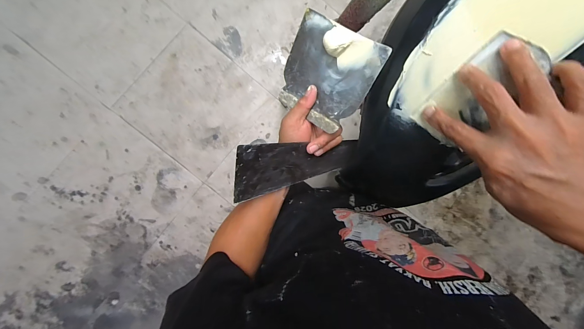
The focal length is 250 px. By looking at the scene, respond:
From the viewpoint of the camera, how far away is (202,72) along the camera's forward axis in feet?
4.322

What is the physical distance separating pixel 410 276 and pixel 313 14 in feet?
0.994

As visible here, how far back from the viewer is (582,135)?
0.177 meters

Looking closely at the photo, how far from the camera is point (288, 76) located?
1.114ft

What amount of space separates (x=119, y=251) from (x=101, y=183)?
373 millimetres

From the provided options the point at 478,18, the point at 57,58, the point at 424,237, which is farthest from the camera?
the point at 57,58

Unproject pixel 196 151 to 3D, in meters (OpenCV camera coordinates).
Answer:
(-0.494, -0.069, 1.300)

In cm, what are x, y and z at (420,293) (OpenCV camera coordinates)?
(11.0, 11.0, 21.4)

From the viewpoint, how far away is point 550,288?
153.9 centimetres

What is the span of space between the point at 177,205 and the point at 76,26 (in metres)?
0.985

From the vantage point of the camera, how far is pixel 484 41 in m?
0.233

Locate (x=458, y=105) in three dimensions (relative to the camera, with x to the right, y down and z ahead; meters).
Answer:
(0.163, -0.058, 0.246)

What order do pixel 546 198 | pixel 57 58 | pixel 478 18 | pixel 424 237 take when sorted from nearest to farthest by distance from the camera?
pixel 546 198
pixel 478 18
pixel 424 237
pixel 57 58

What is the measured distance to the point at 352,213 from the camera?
0.366 m

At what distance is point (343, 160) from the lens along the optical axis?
1.361 feet

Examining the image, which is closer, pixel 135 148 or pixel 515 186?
pixel 515 186

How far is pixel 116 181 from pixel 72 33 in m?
0.735

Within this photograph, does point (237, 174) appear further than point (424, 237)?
No

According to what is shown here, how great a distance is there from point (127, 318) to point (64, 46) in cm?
140.7

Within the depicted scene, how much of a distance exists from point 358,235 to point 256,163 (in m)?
0.159

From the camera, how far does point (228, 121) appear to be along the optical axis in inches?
53.25

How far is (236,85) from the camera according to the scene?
4.433 feet

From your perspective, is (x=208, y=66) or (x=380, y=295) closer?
(x=380, y=295)
